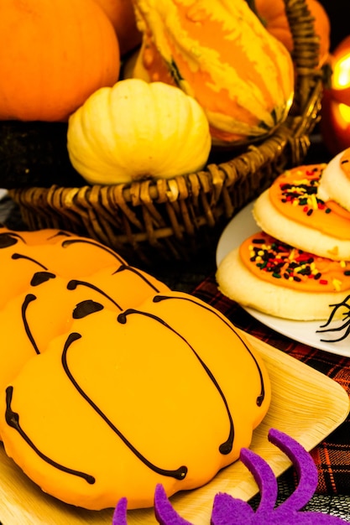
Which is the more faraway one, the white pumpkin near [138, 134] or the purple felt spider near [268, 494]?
The white pumpkin.
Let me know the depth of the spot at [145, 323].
38.2 cm.
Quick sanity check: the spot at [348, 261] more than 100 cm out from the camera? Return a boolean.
False
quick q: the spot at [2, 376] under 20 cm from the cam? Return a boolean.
False
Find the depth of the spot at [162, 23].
52.3 cm.
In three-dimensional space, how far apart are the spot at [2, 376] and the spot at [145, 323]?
6.7 cm.
